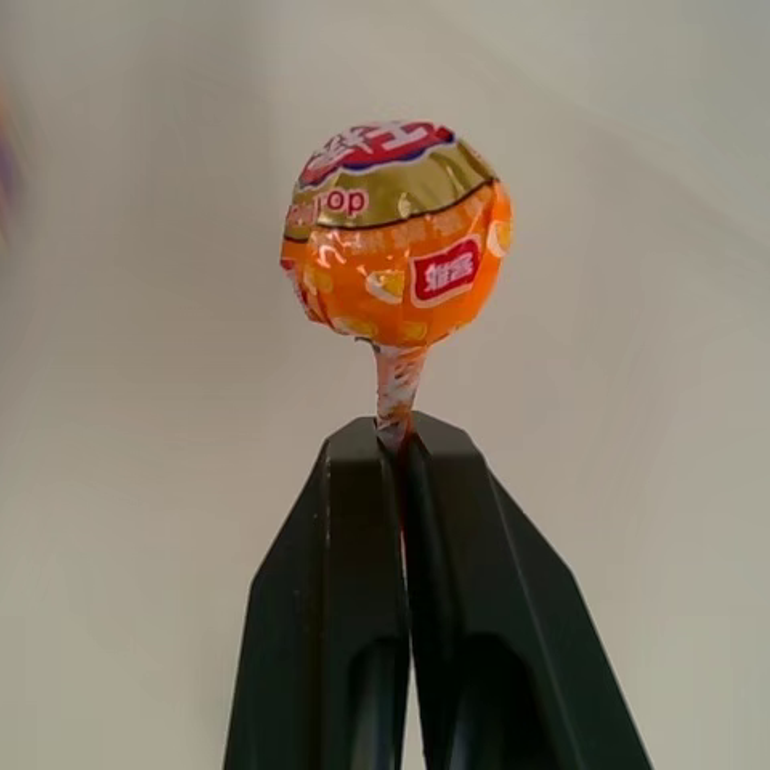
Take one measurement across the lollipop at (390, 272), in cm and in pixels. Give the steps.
True size: about 2.9 cm
Opposite edges: (287, 212), (471, 319)
Size in pixels = sqrt((471 - 287)^2 + (319 - 212)^2) = 213 px
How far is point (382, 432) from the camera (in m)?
0.09
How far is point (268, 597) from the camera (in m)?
0.06
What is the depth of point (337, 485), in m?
0.07
